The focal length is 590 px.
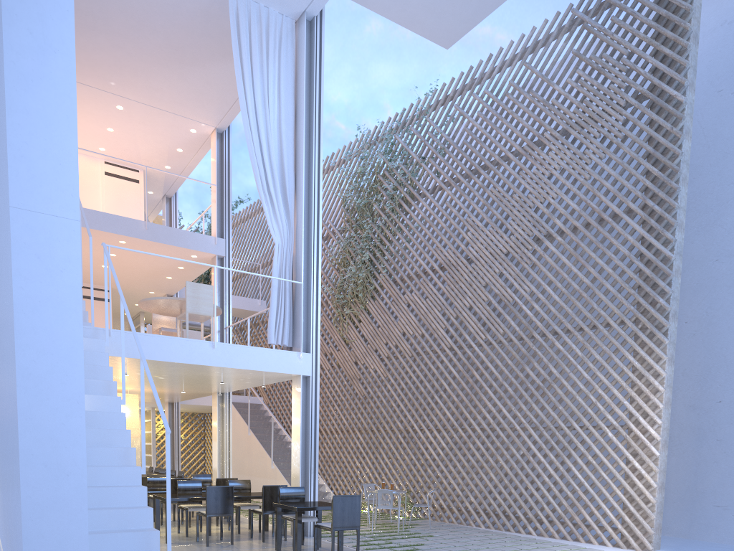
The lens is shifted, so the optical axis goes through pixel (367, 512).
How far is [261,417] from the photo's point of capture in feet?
26.3

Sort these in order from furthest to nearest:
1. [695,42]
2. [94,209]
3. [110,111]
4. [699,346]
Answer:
[94,209]
[110,111]
[699,346]
[695,42]

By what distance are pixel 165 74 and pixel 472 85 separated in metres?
2.70

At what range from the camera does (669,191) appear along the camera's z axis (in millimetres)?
4115

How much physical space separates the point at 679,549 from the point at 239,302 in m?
6.28

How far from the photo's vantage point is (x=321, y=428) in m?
7.30

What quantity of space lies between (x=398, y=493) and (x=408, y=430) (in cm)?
143

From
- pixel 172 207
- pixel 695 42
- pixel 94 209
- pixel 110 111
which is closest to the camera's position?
pixel 695 42

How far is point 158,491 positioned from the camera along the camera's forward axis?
16.2 feet

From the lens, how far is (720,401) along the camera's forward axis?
4.77 m

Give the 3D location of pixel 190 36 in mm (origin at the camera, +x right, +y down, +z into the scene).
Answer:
(-1326, -3570, 4428)

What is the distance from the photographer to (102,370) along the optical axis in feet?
11.0

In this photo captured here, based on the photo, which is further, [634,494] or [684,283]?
[684,283]

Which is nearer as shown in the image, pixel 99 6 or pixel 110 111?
pixel 99 6

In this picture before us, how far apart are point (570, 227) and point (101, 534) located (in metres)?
4.20

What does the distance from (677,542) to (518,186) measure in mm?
3264

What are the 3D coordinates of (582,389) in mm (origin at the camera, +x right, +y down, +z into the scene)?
(1678, -962, 4593)

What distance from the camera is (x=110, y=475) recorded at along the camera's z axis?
9.21 feet

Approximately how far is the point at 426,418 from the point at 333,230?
2.84 metres

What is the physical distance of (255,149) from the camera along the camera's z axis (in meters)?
4.15

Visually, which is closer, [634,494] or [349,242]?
[634,494]

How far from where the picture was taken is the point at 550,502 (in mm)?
4935

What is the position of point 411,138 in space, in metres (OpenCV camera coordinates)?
(0.45, -3.78, 5.96)
